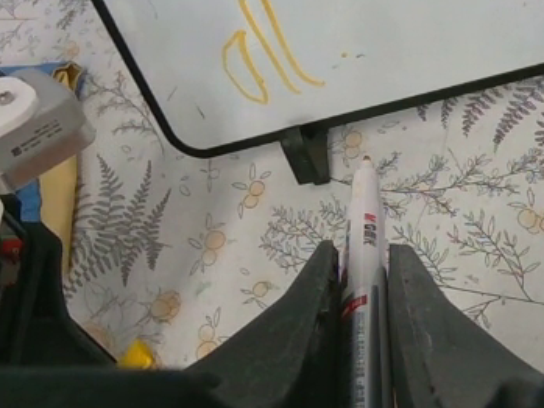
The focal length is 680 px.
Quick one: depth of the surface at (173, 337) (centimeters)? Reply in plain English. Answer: The surface at (173, 337) lies at roughly 37.3 cm from the camera.
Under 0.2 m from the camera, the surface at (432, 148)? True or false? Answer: false
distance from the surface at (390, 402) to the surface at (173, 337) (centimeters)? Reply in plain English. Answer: The estimated distance from the surface at (173, 337) to the surface at (390, 402) is 28.3 cm.
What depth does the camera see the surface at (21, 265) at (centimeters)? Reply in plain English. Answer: In this image, the depth of the surface at (21, 265) is roughly 26.9 cm.
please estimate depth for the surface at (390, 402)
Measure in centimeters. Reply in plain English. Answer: Along the camera's viewing axis, the surface at (390, 402) is 10.2 cm out.
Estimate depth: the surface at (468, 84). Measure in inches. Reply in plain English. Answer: The surface at (468, 84) sits 12.3 in from the camera.
